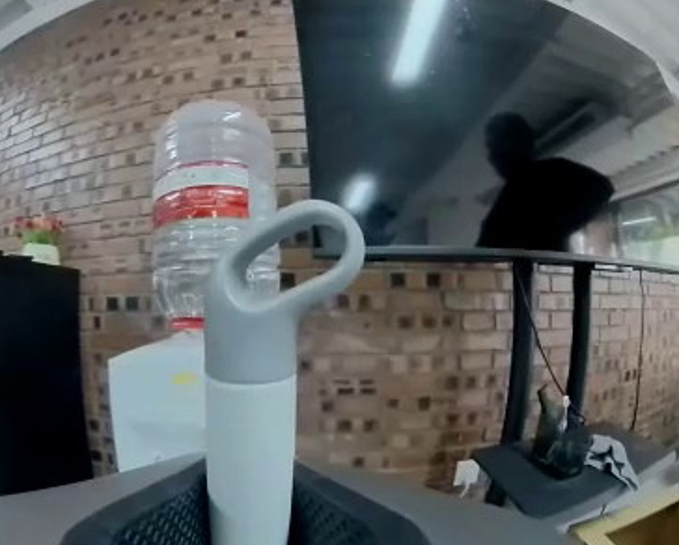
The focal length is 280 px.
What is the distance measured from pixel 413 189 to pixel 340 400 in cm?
61.7

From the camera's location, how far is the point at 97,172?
2.408 ft

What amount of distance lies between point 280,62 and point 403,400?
1.190m

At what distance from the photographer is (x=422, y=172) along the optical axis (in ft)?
1.534

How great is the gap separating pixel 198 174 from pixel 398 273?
0.620 metres

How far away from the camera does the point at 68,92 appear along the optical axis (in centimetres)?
73.7

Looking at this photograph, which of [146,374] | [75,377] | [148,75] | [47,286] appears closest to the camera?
[146,374]

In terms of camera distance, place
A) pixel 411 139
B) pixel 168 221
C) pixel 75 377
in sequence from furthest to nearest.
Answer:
pixel 75 377 > pixel 411 139 > pixel 168 221

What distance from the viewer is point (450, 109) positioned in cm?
48.8

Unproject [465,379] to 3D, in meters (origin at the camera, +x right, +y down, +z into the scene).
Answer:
(0.415, 0.327, 0.875)

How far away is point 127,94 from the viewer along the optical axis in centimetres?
78.1

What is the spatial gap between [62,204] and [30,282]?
1.349 feet

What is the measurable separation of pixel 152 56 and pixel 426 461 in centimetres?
177.0

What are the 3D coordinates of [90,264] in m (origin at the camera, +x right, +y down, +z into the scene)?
(-0.808, -0.052, 0.700)

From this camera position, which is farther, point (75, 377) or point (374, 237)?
point (75, 377)

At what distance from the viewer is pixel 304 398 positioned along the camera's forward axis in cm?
78.0

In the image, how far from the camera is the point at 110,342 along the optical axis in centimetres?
68.7

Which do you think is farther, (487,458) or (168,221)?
(487,458)

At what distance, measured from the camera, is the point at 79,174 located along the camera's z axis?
0.720 m

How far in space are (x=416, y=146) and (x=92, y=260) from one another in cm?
97.2

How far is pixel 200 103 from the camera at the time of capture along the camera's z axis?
45.7 centimetres

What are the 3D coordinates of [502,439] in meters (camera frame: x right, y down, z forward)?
(0.420, 0.382, 0.611)

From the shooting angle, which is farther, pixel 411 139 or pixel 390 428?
pixel 390 428
